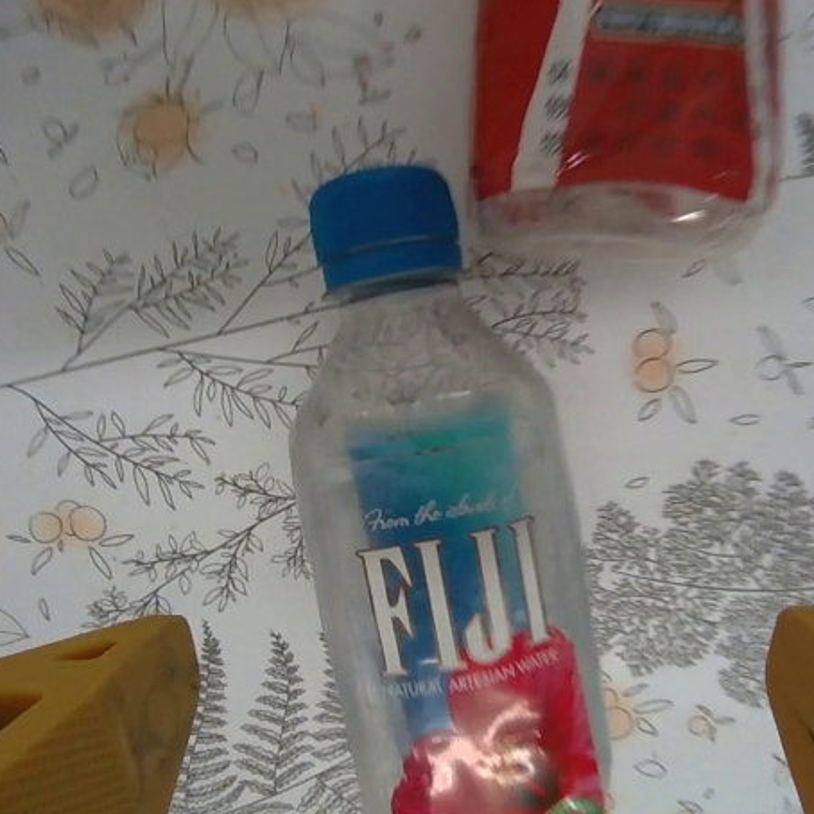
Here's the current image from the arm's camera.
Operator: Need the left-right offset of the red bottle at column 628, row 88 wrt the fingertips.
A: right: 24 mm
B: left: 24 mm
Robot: A
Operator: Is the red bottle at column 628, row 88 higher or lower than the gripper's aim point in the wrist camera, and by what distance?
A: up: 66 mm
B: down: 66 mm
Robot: A
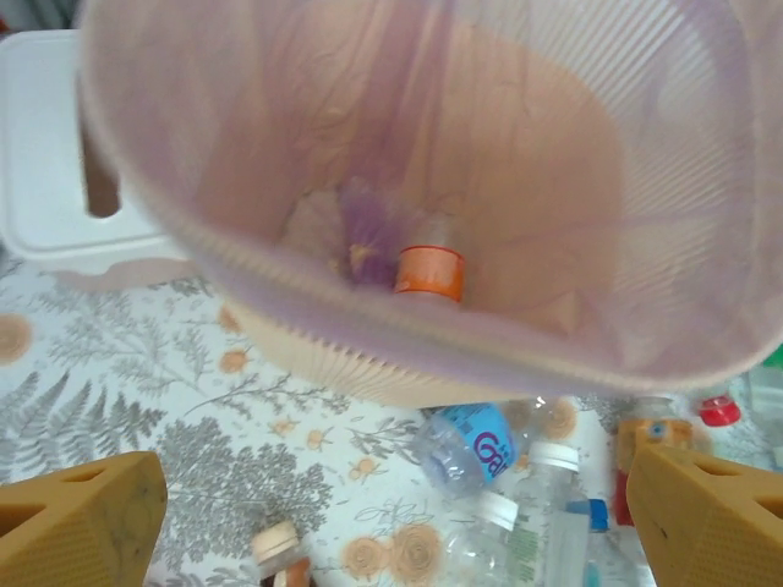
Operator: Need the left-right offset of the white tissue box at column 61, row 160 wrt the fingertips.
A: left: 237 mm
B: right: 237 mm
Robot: A
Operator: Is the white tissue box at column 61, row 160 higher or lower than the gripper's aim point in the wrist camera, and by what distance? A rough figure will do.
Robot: Up: 12 mm
